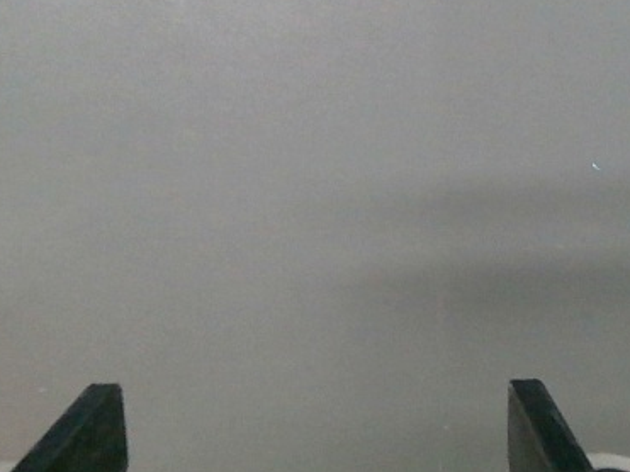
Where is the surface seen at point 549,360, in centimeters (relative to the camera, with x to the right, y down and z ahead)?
(21.8, 11.6, 61.0)

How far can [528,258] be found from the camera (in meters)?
0.583

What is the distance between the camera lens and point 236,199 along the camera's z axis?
22.91 inches

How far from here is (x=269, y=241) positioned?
1.940 ft

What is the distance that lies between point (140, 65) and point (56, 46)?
0.071m

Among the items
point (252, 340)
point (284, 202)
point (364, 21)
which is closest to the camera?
point (364, 21)

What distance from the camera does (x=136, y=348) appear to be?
62.9 cm

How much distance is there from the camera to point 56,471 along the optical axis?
0.414ft

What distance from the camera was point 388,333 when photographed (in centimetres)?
61.1

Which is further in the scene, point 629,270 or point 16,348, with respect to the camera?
point 16,348

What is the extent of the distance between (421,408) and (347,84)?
1.019 feet

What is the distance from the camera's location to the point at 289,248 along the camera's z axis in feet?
1.943

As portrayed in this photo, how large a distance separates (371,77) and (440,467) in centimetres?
37.8

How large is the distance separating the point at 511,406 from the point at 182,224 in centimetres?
47.2

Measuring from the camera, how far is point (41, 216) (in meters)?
0.597

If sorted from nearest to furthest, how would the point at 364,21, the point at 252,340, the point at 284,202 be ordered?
the point at 364,21 → the point at 284,202 → the point at 252,340

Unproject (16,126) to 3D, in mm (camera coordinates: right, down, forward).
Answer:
(-256, -95, 575)

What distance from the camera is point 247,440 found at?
650 mm

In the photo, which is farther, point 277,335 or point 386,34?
point 277,335

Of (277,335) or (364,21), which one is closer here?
(364,21)

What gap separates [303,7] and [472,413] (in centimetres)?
40.2

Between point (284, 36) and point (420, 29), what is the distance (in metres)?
0.113

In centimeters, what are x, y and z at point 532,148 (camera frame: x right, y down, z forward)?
(18.8, -7.6, 55.4)
